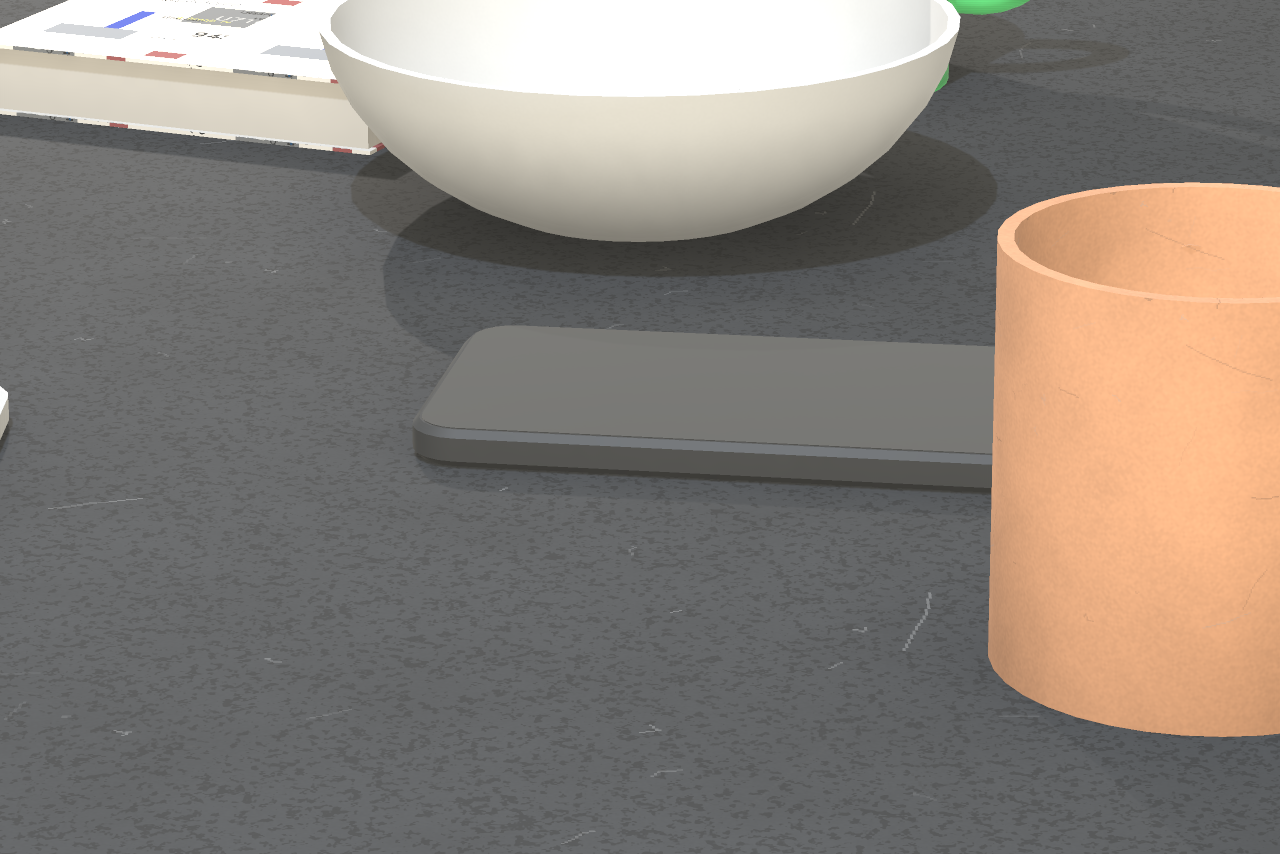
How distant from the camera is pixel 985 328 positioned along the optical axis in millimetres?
1006

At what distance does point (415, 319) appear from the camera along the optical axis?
1.015 m

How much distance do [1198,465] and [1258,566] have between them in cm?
2.1

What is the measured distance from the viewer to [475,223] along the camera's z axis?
3.577 feet

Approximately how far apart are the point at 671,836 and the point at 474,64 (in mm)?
442

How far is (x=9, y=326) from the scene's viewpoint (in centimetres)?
101.1

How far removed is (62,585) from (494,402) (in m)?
0.118

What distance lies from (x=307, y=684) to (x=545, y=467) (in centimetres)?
12.4

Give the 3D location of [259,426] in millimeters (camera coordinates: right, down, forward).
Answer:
(-81, 0, 942)

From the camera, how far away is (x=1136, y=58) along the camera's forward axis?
1.248m

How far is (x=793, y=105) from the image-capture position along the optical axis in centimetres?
102.8

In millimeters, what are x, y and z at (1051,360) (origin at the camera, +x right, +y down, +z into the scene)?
(72, -12, 771)

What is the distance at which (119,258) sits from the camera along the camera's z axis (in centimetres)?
106.3

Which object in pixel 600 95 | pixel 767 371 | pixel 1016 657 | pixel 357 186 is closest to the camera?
pixel 1016 657

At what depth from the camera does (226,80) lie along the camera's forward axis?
1165 millimetres

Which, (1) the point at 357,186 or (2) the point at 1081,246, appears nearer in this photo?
(2) the point at 1081,246

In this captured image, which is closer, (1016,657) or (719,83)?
(1016,657)
